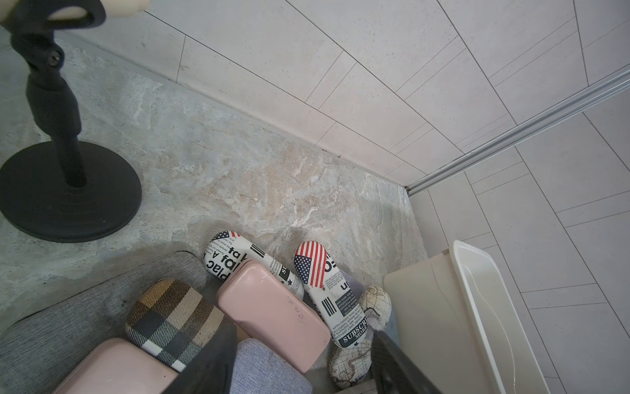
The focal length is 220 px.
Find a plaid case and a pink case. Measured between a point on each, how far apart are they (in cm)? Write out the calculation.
Plaid case: at (174, 322), depth ≈ 20.7 cm
Pink case: at (257, 301), depth ≈ 27.2 cm
Offset in the image plane ≈ 6.4 cm
Depth offset = 27.2 - 20.7 = 6.5 cm
Straight-line distance = √(offset in the image plane² + depth offset²) = √(6.4² + 6.5²) = 9.1 cm
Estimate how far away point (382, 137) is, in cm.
57.7
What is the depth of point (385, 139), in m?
0.584
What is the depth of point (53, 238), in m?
0.217
